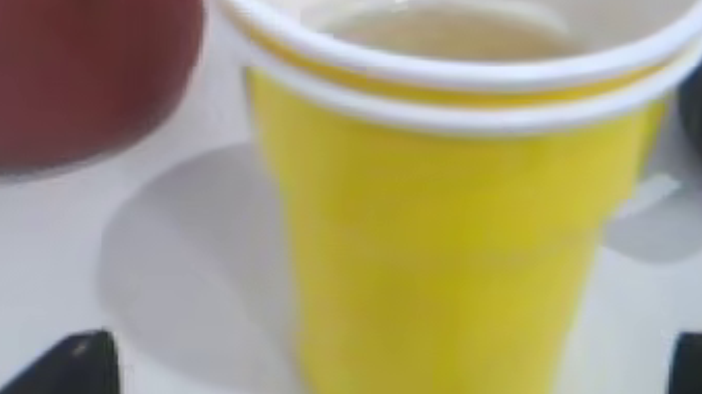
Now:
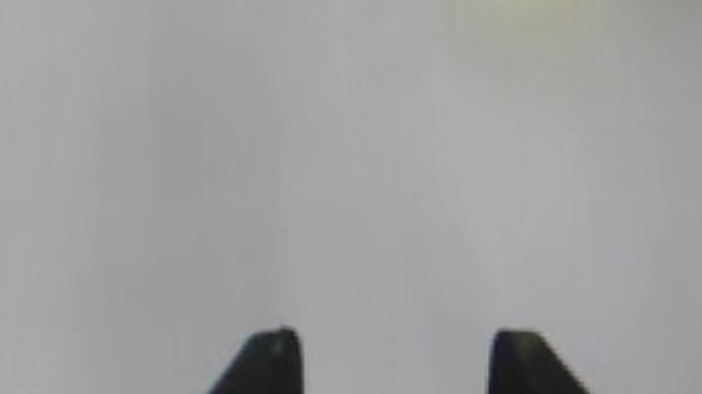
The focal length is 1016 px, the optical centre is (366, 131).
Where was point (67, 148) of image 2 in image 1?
out of view
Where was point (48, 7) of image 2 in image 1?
out of view
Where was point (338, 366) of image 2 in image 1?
out of view
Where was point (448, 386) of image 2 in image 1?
out of view
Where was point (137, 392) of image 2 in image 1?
out of view
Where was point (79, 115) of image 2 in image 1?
out of view
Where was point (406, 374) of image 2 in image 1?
out of view
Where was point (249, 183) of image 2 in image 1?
out of view
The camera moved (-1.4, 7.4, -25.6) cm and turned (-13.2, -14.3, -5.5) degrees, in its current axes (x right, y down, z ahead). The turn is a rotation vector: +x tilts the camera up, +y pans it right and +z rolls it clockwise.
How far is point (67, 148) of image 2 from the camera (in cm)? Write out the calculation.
In image 1: out of view, so can't triangulate
Depth ≈ 38.5 cm
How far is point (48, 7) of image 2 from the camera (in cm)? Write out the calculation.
In image 1: out of view, so can't triangulate
Depth ≈ 44.0 cm
